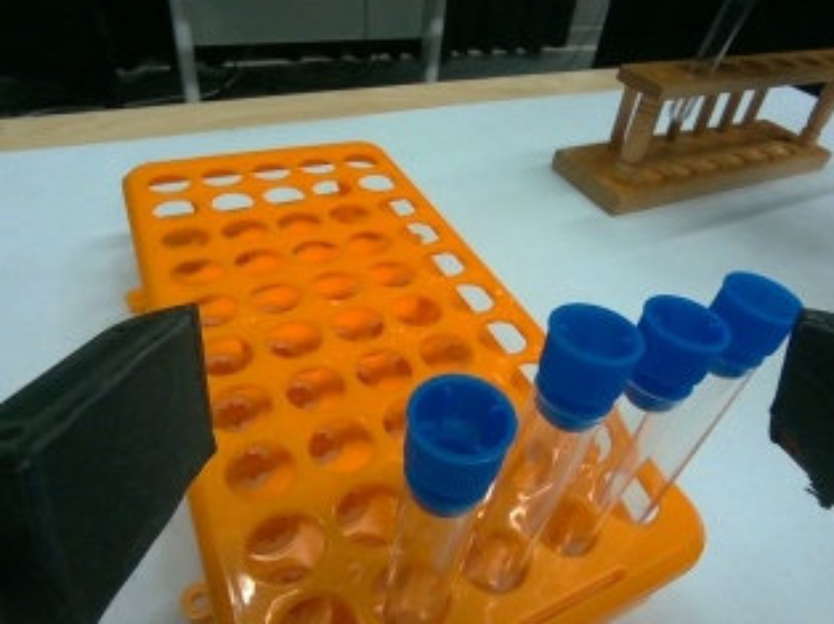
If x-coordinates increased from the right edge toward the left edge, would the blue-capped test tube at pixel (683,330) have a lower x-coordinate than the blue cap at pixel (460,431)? yes
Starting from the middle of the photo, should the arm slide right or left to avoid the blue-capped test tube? left
